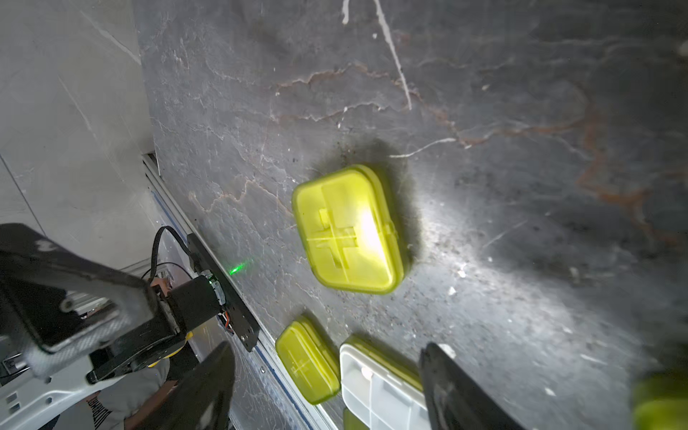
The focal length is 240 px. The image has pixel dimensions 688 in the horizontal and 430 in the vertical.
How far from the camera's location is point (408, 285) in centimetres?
14.8

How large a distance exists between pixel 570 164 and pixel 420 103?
6.1 centimetres

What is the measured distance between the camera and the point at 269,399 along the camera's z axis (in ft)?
1.275

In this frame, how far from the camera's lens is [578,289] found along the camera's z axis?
0.312ft

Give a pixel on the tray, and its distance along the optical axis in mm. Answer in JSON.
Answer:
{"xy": [376, 386], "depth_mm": 170}

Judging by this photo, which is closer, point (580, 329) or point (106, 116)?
point (580, 329)

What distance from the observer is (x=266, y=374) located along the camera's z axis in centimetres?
36.2

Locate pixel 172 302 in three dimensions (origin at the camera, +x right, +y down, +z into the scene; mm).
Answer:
(-221, 113, 336)

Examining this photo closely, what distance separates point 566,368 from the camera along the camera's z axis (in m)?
0.105

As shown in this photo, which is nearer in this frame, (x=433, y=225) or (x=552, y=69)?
(x=552, y=69)

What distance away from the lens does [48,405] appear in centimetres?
24.3

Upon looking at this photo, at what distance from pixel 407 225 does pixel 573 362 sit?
88mm

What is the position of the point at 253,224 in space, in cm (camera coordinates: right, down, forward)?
(-8.5, 0.9, 26.1)

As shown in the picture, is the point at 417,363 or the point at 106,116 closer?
the point at 417,363

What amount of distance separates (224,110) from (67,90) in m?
0.345

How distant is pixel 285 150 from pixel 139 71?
1.349ft

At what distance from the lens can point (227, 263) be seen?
13.62 inches

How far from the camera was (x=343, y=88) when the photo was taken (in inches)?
5.49
